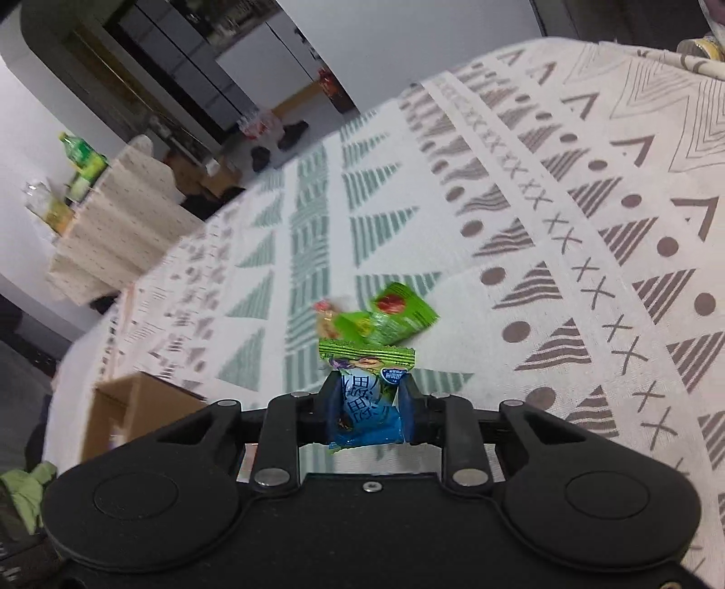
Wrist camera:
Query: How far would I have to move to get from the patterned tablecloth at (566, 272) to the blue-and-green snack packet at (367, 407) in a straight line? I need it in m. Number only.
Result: 0.152
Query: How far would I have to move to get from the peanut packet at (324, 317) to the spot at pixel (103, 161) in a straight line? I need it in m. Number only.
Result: 0.960
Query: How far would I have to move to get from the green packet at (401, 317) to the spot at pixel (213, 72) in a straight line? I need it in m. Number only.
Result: 3.210
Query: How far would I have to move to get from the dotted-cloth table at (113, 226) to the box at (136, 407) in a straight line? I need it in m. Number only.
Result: 0.757
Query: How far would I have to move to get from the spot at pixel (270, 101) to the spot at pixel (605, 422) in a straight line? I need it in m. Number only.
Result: 2.733
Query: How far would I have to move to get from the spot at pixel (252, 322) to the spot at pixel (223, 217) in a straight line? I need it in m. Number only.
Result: 0.301
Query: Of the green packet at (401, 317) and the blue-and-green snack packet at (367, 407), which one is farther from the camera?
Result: green packet
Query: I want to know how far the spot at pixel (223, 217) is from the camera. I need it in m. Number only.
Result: 0.546
